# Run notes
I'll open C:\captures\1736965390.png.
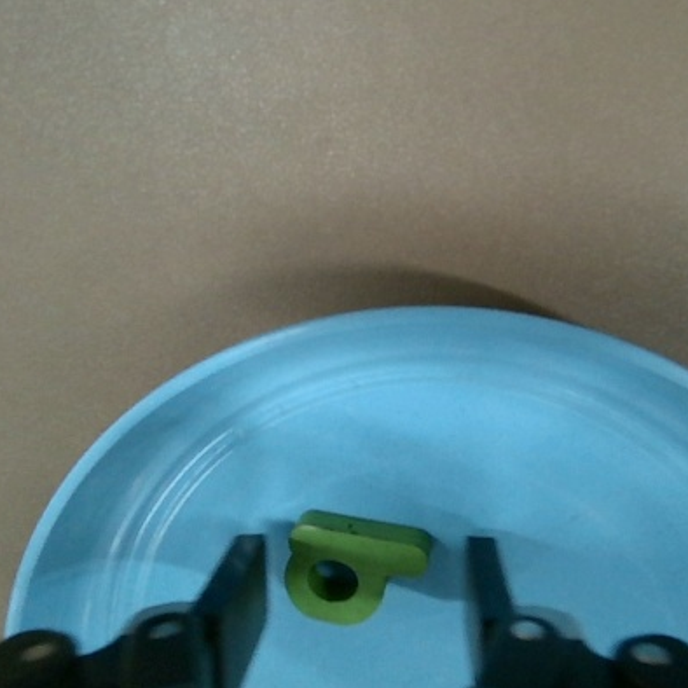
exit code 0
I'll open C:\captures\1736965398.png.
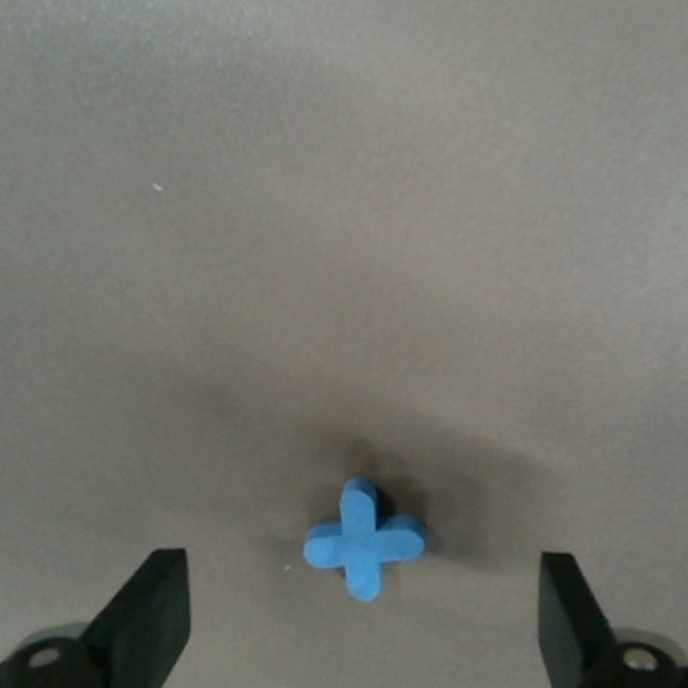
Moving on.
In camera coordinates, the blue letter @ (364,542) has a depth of 16.2 centimeters.
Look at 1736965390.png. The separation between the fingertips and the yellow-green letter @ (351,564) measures 1.4 centimeters.
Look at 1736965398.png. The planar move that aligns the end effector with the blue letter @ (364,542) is 0.0 centimeters right and 1.4 centimeters up.
